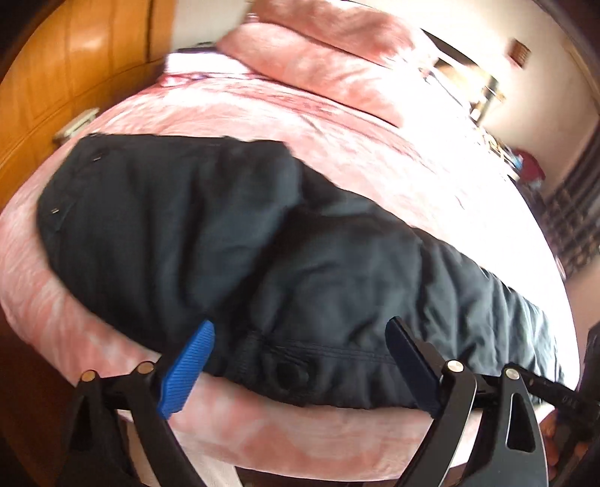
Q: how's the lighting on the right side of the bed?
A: it's very bright there, and the sheet looks washed out.
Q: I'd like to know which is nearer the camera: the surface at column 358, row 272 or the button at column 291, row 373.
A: the button at column 291, row 373
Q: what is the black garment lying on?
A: a bed with pink bedding
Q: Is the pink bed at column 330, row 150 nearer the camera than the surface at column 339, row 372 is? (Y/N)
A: N
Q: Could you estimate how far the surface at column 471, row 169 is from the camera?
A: 56.8cm
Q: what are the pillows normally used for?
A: they're used to support your head while you sleep or rest.
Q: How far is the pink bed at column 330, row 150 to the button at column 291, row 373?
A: 34.6cm
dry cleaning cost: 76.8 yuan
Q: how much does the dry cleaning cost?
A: 76.8 yuan
